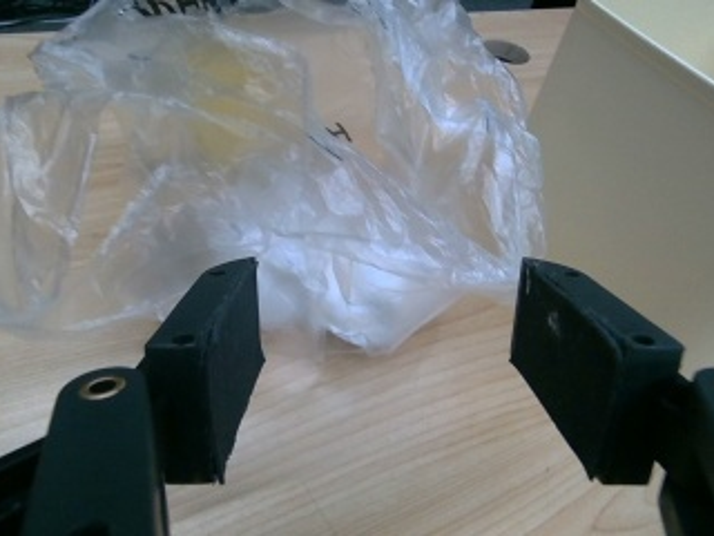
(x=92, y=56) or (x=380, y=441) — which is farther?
(x=380, y=441)

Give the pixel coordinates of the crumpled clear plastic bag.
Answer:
[246, 168]

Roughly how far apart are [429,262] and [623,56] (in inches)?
4.95

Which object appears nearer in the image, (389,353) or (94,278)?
(94,278)

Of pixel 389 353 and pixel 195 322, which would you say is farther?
pixel 389 353

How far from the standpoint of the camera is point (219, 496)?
0.192 meters

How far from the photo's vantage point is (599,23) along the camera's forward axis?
197 millimetres

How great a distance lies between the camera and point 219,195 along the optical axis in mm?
166

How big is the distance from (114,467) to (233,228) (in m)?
0.119

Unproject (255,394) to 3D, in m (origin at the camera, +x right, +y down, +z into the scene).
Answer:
(-0.047, 0.058, 0.221)

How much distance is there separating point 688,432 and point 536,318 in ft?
0.106

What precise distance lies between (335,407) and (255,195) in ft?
0.363

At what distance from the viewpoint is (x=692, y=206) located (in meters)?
0.183

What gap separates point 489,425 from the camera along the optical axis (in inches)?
9.14

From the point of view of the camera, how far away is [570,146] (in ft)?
0.741

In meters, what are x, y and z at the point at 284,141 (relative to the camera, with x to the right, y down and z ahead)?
(-0.024, -0.042, 0.159)

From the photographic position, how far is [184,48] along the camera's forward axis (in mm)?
173

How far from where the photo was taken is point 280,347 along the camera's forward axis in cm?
23.8
